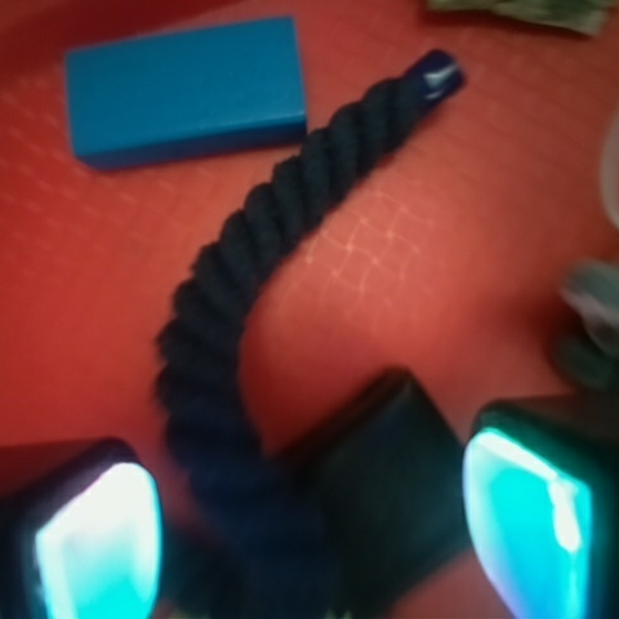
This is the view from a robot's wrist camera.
I'd like the distance from the camera to the block at pixel (188,92). (Unit: centimeters) Format: JSON
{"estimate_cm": 10.4}
What is the true length of the block at pixel (188,92), not its size in pixels? (Unit: centimeters) Format: JSON
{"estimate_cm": 6.0}
Could you tell me the width of the block at pixel (188,92)? (Unit: centimeters) Format: JSON
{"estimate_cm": 3.1}
